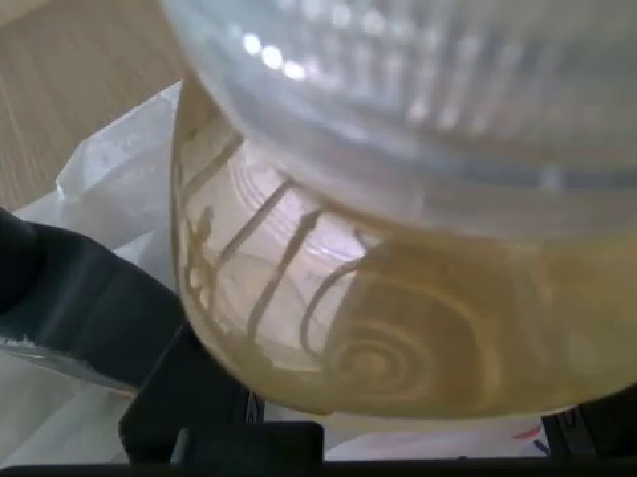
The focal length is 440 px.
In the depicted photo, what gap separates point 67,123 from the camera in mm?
272

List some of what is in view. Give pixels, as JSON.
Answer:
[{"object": "yellowish bottle", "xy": [442, 293]}]

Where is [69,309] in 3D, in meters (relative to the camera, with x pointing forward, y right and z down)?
(0.130, -0.072, 0.021)

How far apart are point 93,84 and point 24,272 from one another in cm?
20.7

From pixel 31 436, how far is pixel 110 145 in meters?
0.129

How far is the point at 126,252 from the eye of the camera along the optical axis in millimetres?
195

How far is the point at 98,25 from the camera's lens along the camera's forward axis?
1.083ft

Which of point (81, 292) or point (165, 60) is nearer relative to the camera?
point (81, 292)

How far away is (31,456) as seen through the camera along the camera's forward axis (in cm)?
16.6

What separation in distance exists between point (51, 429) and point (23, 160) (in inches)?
6.47

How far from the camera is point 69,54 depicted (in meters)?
0.315

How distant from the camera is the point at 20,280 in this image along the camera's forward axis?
0.126 metres

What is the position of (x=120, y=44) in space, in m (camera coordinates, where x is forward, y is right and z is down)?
(0.310, -0.138, -0.136)

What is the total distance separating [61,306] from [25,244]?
0.020 meters

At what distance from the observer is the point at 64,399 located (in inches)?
6.83

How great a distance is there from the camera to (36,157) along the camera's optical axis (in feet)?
0.854
